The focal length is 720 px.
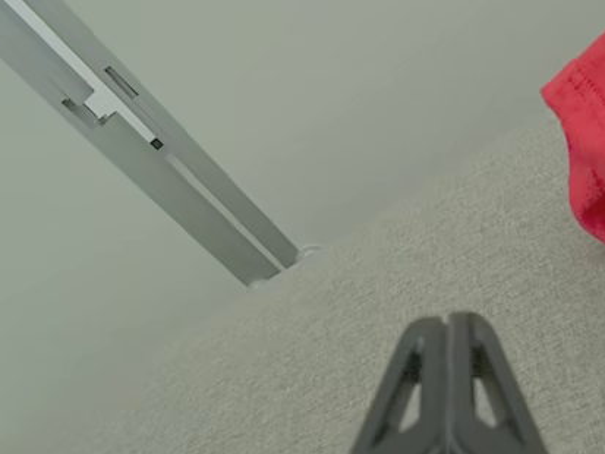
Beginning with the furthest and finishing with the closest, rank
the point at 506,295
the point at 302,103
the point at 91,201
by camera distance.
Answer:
1. the point at 91,201
2. the point at 302,103
3. the point at 506,295

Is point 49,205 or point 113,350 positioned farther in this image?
point 113,350

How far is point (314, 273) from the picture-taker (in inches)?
17.58

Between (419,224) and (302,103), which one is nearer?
(419,224)

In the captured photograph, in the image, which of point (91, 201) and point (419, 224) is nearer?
point (419, 224)

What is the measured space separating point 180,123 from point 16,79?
154 millimetres

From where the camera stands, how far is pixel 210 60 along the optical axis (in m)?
0.721

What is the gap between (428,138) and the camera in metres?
0.733

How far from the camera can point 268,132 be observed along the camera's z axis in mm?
753

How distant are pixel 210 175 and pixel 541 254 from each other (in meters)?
0.536

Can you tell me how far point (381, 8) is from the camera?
671 millimetres

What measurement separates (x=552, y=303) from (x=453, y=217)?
117 mm

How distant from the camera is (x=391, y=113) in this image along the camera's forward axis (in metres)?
0.724

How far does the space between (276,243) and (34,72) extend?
0.289 metres

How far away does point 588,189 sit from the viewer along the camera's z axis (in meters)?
0.254

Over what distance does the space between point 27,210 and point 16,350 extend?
0.665 feet

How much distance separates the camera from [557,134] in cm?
37.4

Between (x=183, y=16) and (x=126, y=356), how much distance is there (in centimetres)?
42.4

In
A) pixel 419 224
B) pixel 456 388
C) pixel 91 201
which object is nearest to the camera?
pixel 456 388

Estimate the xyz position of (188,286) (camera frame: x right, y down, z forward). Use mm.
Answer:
(-127, 68, 856)

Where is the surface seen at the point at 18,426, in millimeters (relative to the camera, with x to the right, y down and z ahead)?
(-363, 260, 987)

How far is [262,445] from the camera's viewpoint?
1.070 ft

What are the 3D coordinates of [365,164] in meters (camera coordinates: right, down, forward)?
(0.067, -0.065, 0.760)
